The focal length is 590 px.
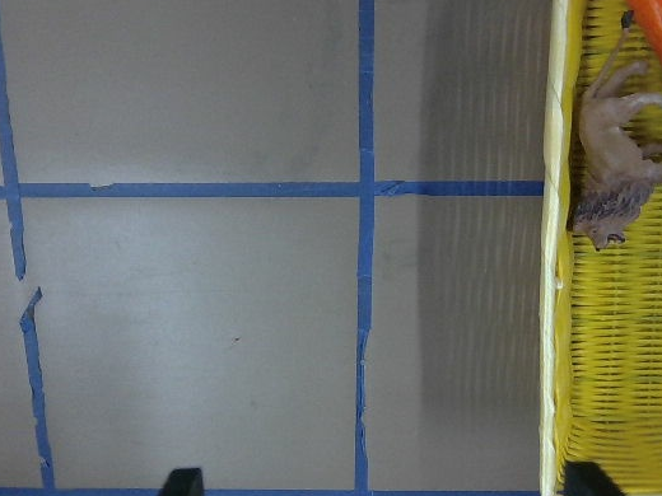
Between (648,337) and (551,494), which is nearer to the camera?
(551,494)

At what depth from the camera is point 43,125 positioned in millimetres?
402

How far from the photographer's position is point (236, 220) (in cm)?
41.1

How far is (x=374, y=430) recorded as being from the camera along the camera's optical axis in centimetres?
44.1

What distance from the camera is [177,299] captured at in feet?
1.392

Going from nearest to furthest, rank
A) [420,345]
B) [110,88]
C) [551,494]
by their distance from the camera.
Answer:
[551,494], [110,88], [420,345]

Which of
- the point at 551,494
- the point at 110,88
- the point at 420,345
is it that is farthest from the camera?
the point at 420,345

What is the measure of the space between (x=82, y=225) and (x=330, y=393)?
0.702 feet

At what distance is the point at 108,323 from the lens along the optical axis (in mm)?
429

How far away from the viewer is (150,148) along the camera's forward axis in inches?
15.85

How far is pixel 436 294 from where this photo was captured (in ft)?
1.371

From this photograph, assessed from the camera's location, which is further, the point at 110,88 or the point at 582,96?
the point at 110,88

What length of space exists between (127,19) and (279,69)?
10.2 cm

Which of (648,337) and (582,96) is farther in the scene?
(648,337)

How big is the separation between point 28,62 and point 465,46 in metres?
0.285

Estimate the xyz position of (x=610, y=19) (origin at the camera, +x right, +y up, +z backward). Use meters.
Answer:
(0.174, 0.142, -0.371)

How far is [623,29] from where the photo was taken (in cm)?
36.5

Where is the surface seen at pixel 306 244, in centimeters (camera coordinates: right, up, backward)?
(-1.7, 0.2, -41.3)

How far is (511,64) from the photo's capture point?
0.385 meters

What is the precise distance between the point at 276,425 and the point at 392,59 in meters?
0.274

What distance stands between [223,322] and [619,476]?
28.6 cm

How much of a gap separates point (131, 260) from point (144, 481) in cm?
17.7

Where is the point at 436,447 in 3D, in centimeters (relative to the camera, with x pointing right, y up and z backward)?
(7.9, -15.1, -44.3)
